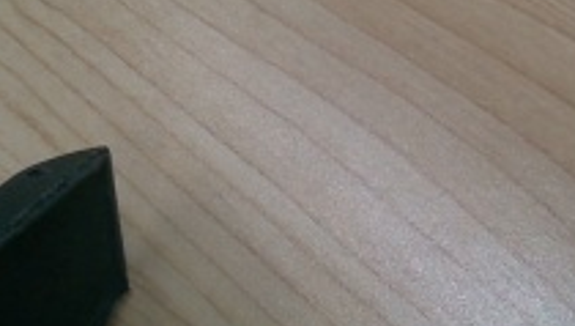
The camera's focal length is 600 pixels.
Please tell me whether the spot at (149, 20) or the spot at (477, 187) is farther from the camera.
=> spot at (149, 20)
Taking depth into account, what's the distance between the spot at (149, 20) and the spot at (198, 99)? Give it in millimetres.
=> 22
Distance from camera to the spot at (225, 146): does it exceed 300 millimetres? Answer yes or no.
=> no
